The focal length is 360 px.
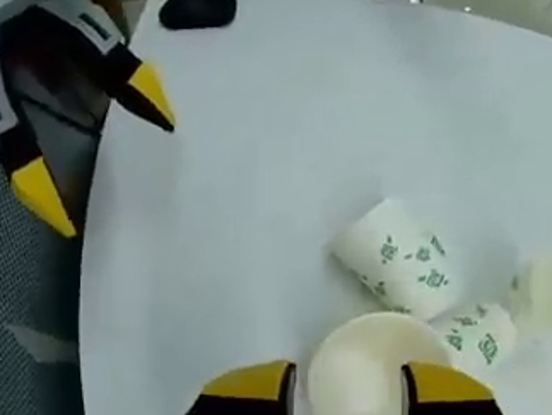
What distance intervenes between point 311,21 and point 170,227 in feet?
1.029

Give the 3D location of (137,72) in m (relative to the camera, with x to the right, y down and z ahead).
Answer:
(-0.091, -0.082, 0.204)

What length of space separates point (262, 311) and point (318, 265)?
58 millimetres

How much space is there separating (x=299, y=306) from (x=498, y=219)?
21.1 centimetres

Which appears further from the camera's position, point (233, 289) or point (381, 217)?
point (233, 289)

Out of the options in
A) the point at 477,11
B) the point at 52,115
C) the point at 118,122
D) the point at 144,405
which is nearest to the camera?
the point at 144,405

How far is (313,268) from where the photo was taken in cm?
27.5

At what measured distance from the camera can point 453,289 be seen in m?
0.215

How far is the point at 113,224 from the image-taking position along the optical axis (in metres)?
0.282

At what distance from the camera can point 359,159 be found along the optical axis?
323 millimetres

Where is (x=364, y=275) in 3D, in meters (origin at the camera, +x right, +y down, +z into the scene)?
(0.058, 0.046, 0.232)

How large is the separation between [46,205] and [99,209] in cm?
12.9

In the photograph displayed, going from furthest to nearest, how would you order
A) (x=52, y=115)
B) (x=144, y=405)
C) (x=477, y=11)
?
(x=477, y=11), (x=52, y=115), (x=144, y=405)

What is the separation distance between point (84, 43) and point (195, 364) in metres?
0.226

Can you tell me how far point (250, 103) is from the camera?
34.6 centimetres

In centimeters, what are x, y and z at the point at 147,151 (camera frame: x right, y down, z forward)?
(-12.1, -5.0, 31.6)

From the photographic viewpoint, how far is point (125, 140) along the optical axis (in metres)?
0.320

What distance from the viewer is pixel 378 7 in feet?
1.463

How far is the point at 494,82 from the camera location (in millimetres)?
392

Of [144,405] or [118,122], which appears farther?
[118,122]

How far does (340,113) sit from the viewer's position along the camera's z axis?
1.137 feet

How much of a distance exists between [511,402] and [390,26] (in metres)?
0.470

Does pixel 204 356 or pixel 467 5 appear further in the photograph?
pixel 467 5
